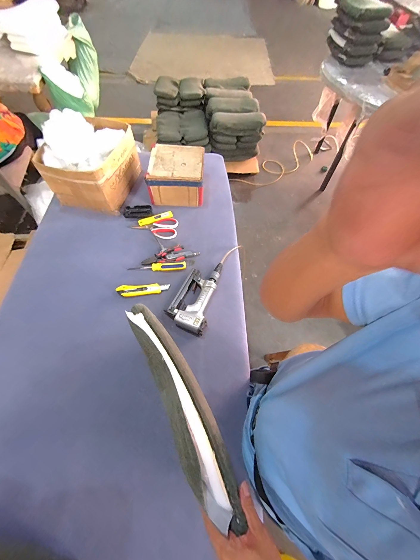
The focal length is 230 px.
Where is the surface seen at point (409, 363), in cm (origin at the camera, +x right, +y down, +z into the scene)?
(17.3, 7.2, 19.7)

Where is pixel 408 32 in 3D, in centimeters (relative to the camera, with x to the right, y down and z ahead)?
(134.9, -168.3, 154.8)

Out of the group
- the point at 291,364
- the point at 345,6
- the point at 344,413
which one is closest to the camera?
the point at 344,413

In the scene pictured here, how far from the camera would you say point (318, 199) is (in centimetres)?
212.0

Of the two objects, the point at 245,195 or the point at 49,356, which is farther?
the point at 245,195

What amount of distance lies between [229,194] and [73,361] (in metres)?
0.858

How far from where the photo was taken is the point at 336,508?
0.746ft

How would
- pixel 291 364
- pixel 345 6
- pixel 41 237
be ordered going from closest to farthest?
pixel 291 364, pixel 41 237, pixel 345 6

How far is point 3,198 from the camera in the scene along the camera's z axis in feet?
5.994

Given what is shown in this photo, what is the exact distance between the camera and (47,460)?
54.2cm

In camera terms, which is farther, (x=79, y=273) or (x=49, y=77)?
(x=49, y=77)

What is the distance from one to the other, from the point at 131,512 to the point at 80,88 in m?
2.449

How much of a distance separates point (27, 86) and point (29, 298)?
1690mm

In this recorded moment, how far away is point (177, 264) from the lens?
78.3cm

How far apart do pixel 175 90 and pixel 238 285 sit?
7.496 ft

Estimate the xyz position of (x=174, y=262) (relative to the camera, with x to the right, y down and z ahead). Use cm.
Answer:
(-12.2, -5.9, 78.5)

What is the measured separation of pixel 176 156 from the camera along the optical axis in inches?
35.74

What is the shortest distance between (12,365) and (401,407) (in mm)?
871

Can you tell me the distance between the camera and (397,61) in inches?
62.14

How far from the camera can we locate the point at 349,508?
212 mm

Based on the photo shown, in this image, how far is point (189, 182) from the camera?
0.858m

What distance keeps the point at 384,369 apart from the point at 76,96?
243.8cm

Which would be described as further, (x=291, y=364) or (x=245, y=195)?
(x=245, y=195)
